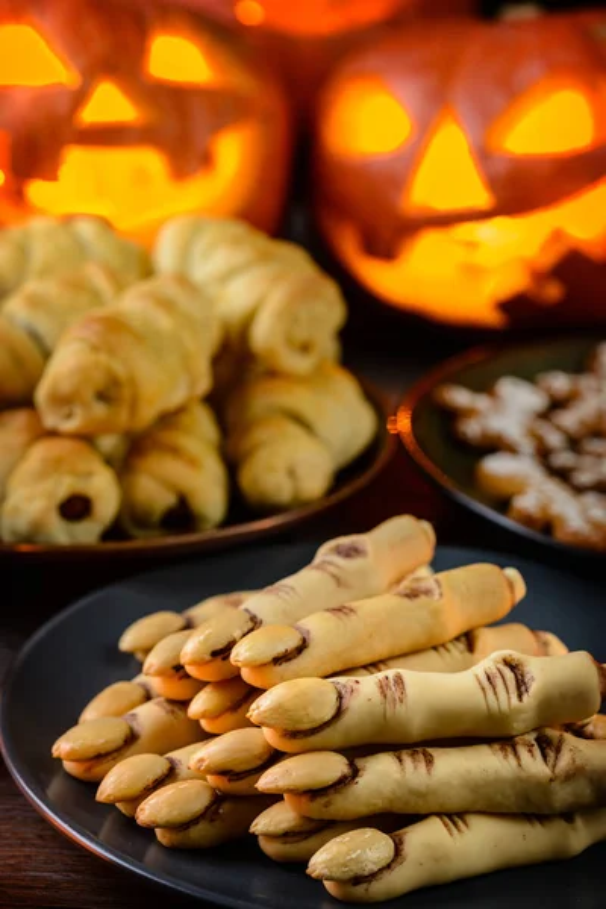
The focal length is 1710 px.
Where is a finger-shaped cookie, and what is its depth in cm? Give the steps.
Position in the image: (431, 702)
Opposite edges: (252, 720), (603, 684)
Size in pixels = √((603 - 252)² + (720 - 684)²) = 353 px
Physical size ≈ 9.0 cm
Depth = focal length × physical size / size in pixels = 1710 × 9.0 / 353 = 43.6 cm
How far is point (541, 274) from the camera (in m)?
0.793
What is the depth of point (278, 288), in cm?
61.8
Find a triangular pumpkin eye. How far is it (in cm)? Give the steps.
Position in the image: (547, 123)
Opposite edges: (488, 140), (593, 109)
Size in pixels = √((593 - 488)² + (140 - 109)²) = 109 px
Physical size ≈ 5.0 cm
Depth = focal length × physical size / size in pixels = 1710 × 5.0 / 109 = 78.4 cm
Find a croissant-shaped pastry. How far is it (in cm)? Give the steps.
Position in the image: (258, 290)
Opposite edges: (168, 221), (335, 350)
Size in pixels = √((335 - 168)² + (350 - 221)²) = 211 px
Physical size ≈ 7.7 cm
Depth = focal length × physical size / size in pixels = 1710 × 7.7 / 211 = 62.4 cm
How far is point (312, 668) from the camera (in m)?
0.442
